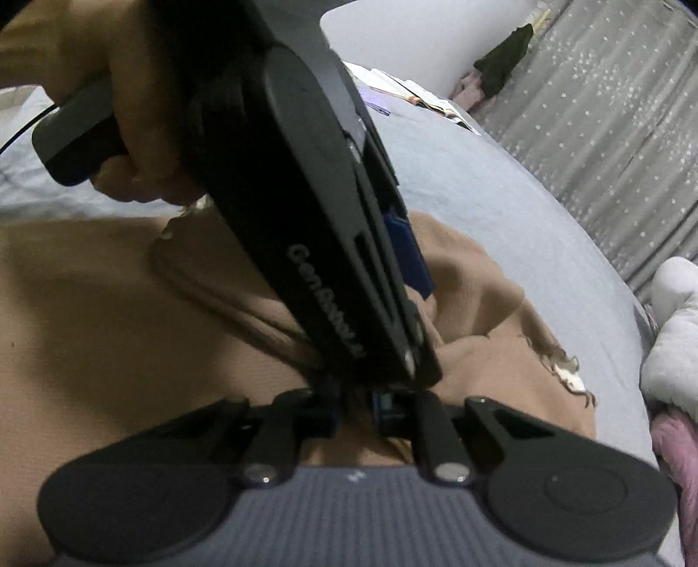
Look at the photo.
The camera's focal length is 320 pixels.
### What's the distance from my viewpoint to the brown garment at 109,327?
~124 mm

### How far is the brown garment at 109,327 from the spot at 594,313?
~697 mm

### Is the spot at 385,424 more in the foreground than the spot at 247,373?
Yep

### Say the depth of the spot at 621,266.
~1691 mm

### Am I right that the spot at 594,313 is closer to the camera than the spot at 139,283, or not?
Nope

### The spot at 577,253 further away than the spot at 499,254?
Yep

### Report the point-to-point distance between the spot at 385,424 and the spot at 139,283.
~144 mm

